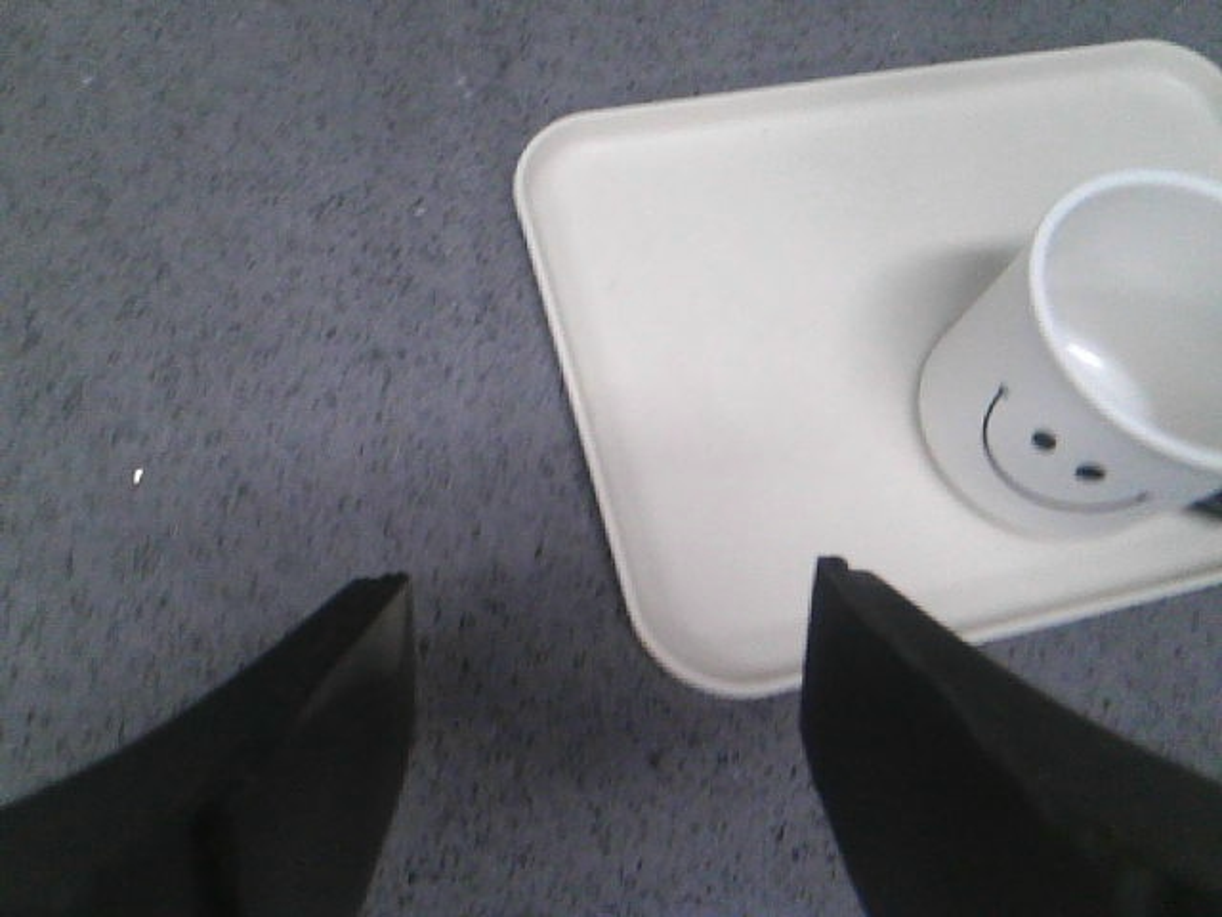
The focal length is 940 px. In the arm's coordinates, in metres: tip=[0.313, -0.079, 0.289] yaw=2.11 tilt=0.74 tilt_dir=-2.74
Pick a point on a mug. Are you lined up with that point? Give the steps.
Mug: at (1072, 396)
Going straight down, the gripper lands at: (513, 743)
Offset right in the picture ≈ 0.127 m
Offset up in the picture ≈ 0.082 m
Picture right, in the arm's axes = (cos(yaw), sin(yaw)) = (cos(2.11), sin(2.11)) = (-0.513, 0.858)
Picture up, in the arm's axes = (-sin(yaw), cos(yaw)) = (-0.858, -0.513)
Move = offset right × picture right + offset up × picture up = 0.127 × (-0.513, 0.858) + 0.082 × (-0.858, -0.513) = (-0.136, 0.067) m
New position = tip + move = (0.313, -0.079) + (-0.136, 0.067) = (0.177, -0.012) m
Length of the move = √((-0.136)² + 0.067²) = 0.152 m
Lined up (within 0.02 m)? 0.152 ≥ 0.02, so no
